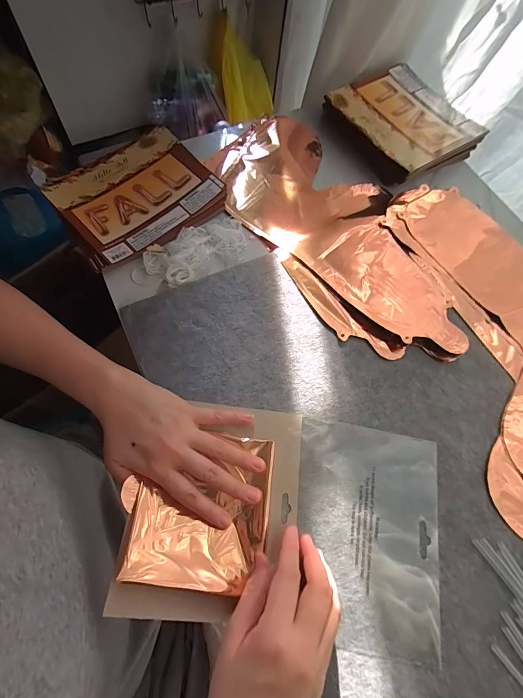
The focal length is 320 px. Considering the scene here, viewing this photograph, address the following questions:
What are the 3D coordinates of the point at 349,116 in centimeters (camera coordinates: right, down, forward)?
(13.4, -36.1, 51.7)

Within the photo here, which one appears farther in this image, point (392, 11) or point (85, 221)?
point (392, 11)

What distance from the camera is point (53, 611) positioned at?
22.1 centimetres

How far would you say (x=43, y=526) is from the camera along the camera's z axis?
244 mm

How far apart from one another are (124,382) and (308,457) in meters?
0.208

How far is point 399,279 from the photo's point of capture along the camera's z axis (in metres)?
0.438

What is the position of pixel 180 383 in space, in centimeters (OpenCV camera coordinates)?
(-9.4, 4.0, 35.6)

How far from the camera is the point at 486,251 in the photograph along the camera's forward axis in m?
0.563

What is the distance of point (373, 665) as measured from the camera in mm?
283

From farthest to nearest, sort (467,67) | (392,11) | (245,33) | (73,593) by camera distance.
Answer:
(245,33) → (467,67) → (392,11) → (73,593)

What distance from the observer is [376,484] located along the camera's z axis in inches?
13.40

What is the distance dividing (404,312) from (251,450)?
25.5 cm

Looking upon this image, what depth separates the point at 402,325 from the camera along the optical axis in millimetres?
403

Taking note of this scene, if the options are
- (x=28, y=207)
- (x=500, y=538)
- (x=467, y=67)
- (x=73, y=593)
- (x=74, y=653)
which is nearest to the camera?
(x=74, y=653)

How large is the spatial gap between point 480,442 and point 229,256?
37.2 centimetres

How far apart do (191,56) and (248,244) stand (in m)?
0.889

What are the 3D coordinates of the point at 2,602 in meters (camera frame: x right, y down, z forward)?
(-0.171, 0.167, 0.193)

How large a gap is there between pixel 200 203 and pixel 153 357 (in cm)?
23.2

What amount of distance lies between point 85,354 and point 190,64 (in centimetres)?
110.6

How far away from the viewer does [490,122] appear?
20.79 inches

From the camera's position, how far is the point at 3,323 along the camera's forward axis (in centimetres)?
30.9

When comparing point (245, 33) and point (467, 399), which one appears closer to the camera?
point (467, 399)

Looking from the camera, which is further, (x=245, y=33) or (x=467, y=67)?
(x=245, y=33)
